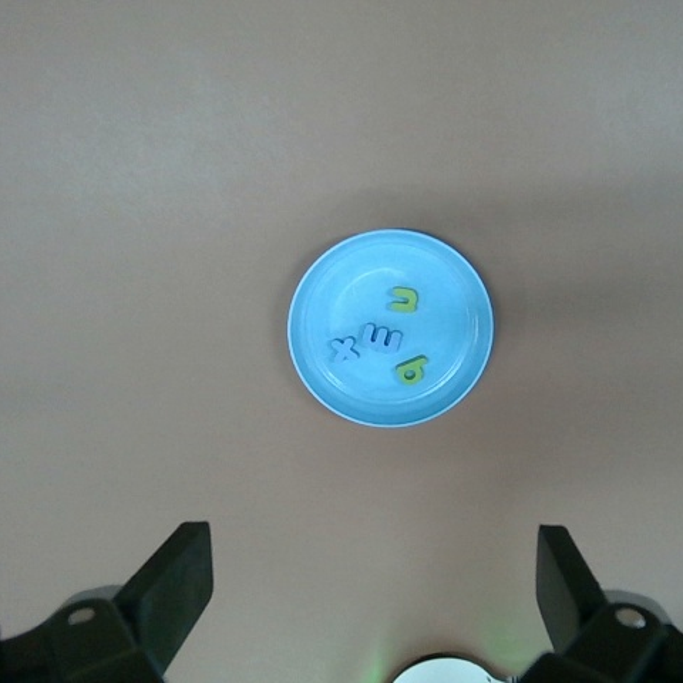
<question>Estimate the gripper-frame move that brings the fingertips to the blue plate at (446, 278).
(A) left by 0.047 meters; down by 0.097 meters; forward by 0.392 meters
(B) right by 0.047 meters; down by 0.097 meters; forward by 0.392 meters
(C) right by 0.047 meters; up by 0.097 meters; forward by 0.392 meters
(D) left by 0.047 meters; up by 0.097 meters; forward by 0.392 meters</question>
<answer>(C)</answer>
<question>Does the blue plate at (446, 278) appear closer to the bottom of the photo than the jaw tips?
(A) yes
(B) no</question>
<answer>(B)</answer>
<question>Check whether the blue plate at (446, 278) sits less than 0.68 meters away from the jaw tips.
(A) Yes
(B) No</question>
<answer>(A)</answer>
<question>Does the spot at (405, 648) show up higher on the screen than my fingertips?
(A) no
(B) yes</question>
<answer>(A)</answer>
